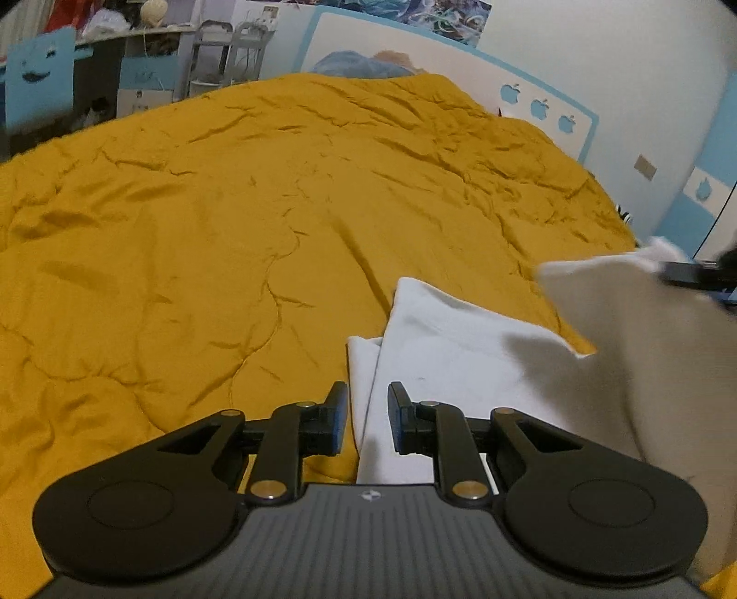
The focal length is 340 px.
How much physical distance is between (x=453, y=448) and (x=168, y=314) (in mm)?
228

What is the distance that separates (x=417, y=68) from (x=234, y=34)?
0.866 metres

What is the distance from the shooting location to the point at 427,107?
1059 mm

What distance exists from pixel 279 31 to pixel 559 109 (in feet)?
4.902

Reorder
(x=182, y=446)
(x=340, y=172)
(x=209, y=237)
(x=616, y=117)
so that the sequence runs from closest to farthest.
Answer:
1. (x=182, y=446)
2. (x=209, y=237)
3. (x=340, y=172)
4. (x=616, y=117)

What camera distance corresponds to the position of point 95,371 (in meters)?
0.170

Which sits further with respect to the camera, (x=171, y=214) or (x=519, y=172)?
(x=519, y=172)

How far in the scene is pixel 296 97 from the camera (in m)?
0.769

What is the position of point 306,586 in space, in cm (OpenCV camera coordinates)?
(-0.9, 4.1, 3.8)

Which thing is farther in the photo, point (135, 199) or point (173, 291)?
point (135, 199)

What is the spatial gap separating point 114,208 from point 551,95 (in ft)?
6.032

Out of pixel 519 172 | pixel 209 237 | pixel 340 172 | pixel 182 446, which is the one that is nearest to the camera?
pixel 182 446

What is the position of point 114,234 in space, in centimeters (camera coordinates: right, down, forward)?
(-25.2, -7.5, 26.5)

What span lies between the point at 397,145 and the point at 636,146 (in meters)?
1.647

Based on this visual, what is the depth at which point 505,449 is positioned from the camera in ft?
0.264

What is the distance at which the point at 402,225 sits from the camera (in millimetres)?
448

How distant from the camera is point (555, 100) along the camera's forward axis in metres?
1.307

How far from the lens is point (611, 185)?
1536 mm

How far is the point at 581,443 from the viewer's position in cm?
7.0

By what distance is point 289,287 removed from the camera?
0.953ft

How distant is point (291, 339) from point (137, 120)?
0.573 metres

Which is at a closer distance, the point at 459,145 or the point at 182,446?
the point at 182,446

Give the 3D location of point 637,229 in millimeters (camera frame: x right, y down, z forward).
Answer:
(1693, -519, 1649)
